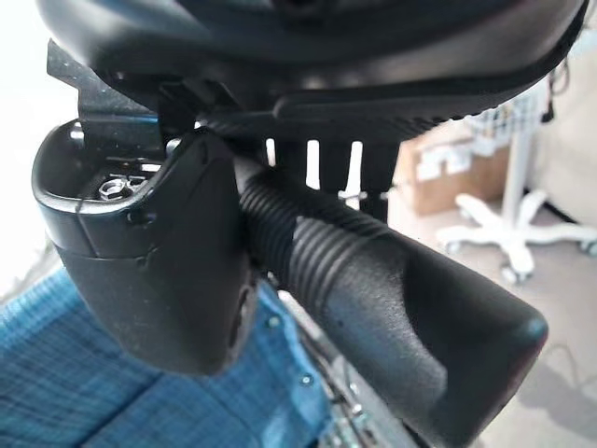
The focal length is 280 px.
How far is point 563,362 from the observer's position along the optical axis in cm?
67.7

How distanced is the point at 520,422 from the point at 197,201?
2.886 feet

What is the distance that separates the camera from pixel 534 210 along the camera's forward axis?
99.9 cm

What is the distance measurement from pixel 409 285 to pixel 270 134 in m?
0.054

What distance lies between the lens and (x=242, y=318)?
87 mm

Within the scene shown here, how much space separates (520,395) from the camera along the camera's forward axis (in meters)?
0.660

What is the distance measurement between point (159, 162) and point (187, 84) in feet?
0.057

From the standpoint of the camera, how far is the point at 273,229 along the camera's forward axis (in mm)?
79

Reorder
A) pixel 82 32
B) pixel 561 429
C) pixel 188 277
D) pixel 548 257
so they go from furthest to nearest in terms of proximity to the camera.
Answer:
pixel 548 257, pixel 561 429, pixel 188 277, pixel 82 32

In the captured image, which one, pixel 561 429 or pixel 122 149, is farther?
pixel 561 429

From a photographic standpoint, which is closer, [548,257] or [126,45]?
[126,45]

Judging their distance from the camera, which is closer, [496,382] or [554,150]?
[496,382]

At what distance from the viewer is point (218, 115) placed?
0.227 ft

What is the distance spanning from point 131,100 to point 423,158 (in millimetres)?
1173

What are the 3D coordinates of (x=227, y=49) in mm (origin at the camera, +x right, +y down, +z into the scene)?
(-11, -30, 46)

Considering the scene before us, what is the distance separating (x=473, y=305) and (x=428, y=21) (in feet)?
0.167

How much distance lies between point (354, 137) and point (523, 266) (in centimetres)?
106.1

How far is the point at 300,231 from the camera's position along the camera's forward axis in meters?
0.075

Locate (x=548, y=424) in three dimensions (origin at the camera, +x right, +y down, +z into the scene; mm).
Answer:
(553, 417, 603)

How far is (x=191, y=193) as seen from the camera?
2.49 inches

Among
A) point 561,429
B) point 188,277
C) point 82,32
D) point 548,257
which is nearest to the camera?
point 82,32

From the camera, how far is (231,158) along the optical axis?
7.3 centimetres

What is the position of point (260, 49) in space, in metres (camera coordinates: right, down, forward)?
(-0.006, -0.030, 0.045)
